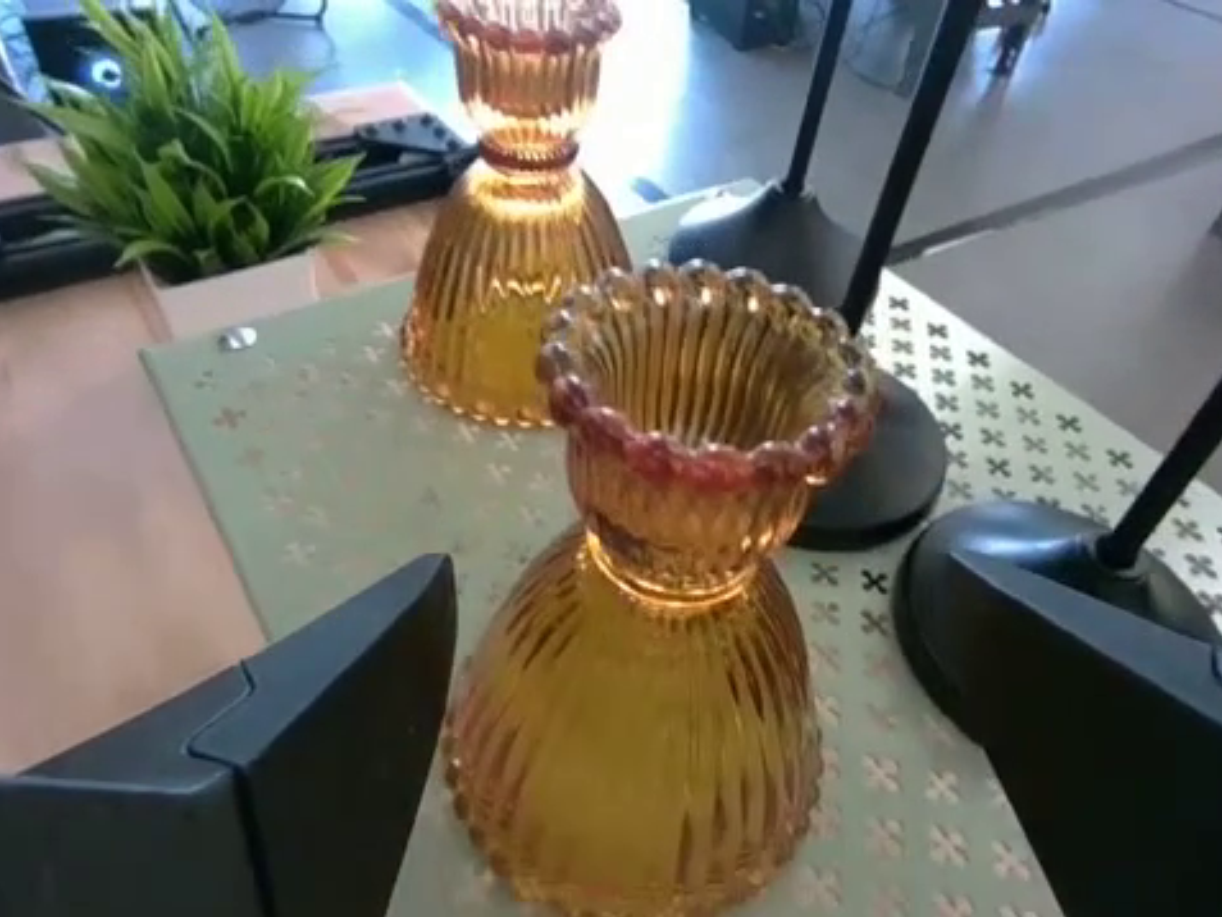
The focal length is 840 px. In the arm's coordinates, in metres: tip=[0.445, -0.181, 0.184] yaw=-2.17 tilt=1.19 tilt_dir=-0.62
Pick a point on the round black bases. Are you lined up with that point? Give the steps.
Round black bases: at (1018, 536)
Spot straight below the gripper: (718, 597)
Gap right in the image ≈ 0.070 m
Gap up in the image ≈ 0.049 m
Image right, in the arm's axes = (cos(yaw), sin(yaw)) = (cos(-2.17), sin(-2.17)) = (-0.564, -0.826)
Image up, in the arm's axes = (-sin(yaw), cos(yaw)) = (0.826, -0.564)
Move = gap right · image right + gap up · image up = 0.070 · (-0.564, -0.826) + 0.049 · (0.826, -0.564) = (0.001, -0.085) m
New position = tip + move = (0.445, -0.181) + (0.001, -0.085) = (0.446, -0.266) m
Distance to move = √(0.001² + (-0.085)²) = 0.085 m
Lined up (within 0.02 m)? 0.085 ≥ 0.02, so no
